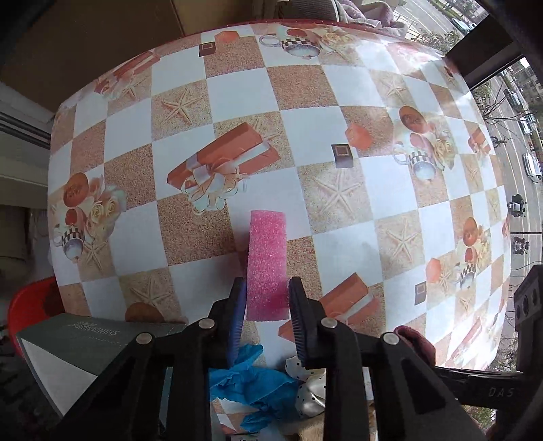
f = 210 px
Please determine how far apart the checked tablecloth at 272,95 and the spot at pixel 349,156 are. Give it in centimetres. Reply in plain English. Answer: The direct distance between the checked tablecloth at 272,95 and the spot at pixel 349,156 works out to 9.8 cm.
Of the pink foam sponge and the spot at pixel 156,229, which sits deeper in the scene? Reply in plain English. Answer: Of the pink foam sponge and the spot at pixel 156,229, the one sitting further away is the spot at pixel 156,229.
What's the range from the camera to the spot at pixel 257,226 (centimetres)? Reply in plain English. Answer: Measured from the camera, the spot at pixel 257,226 is 14.0 cm away.
